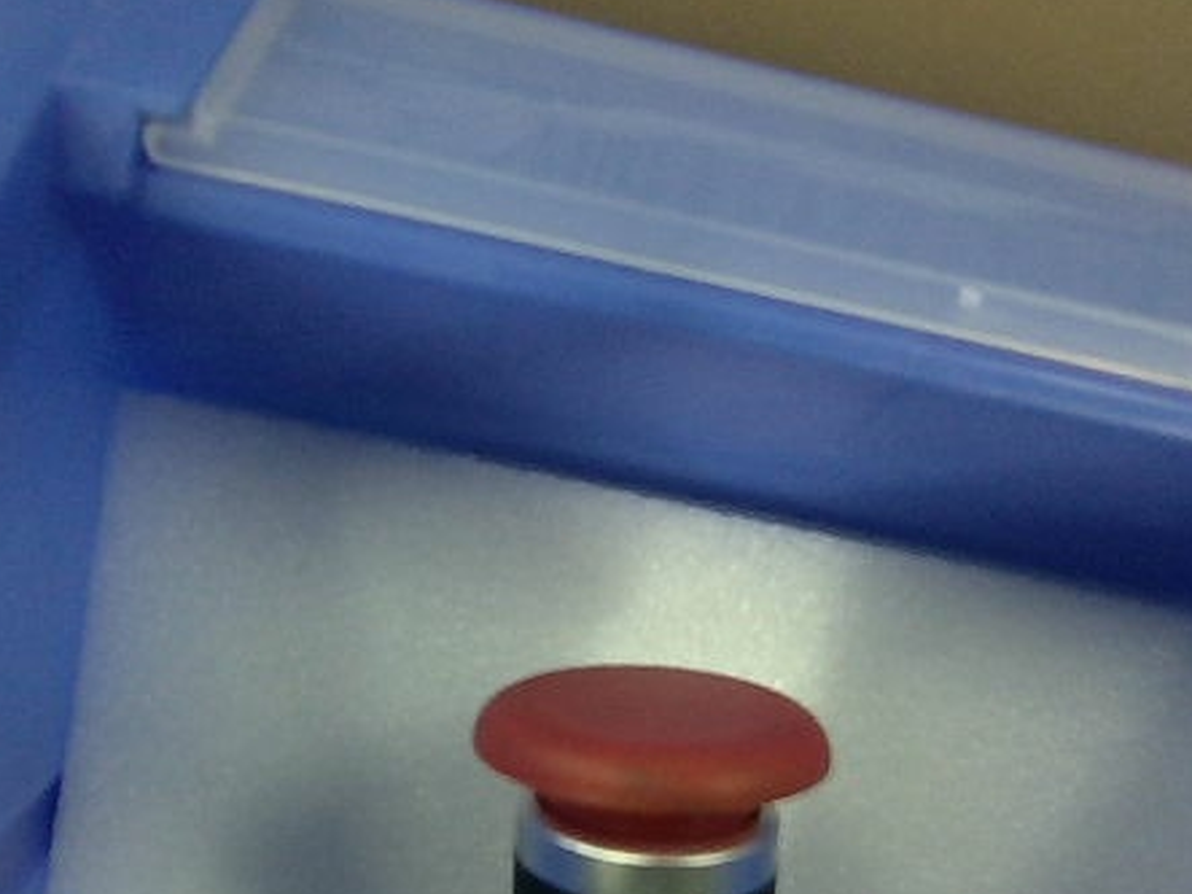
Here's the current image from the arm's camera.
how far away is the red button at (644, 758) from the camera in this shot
Around 0.128 metres.

